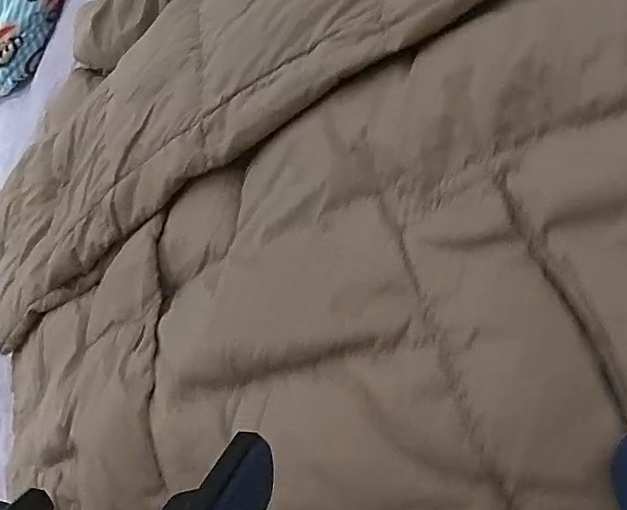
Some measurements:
In this image, the depth of the point at (605,182) is roughly 126 mm.
In this image, the depth of the point at (195,372) is roughly 201 mm.
In this image, the depth of the point at (514,149) is roughly 144 mm.
In this image, the depth of the point at (452,125) is roughly 158 mm.
